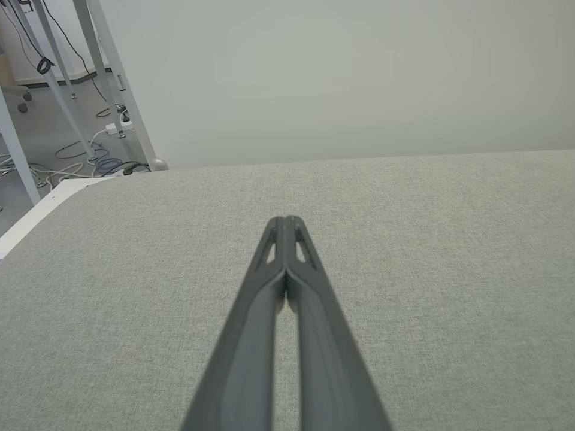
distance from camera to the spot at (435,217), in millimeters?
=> about 328 mm
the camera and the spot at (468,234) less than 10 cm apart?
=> no
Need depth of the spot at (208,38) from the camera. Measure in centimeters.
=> about 55.5 cm
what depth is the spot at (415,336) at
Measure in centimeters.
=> about 22.9 cm
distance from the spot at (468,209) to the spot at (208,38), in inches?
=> about 21.4 in
